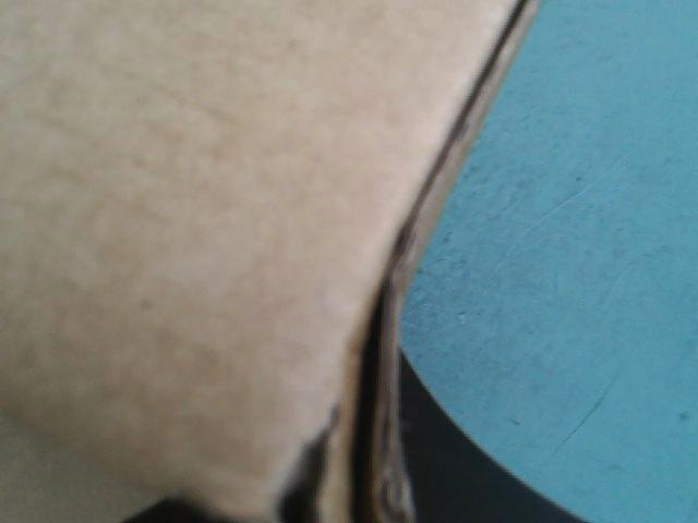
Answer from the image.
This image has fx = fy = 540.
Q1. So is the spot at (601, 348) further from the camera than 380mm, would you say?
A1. No.

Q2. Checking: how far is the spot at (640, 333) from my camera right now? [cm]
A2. Approx. 24.7cm.

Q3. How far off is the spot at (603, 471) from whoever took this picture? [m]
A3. Approx. 0.228m.

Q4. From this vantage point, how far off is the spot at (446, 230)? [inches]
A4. Approx. 10.3in.

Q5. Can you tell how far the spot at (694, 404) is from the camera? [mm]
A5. Approx. 238mm.

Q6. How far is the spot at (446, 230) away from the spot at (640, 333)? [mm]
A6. Approx. 98mm.

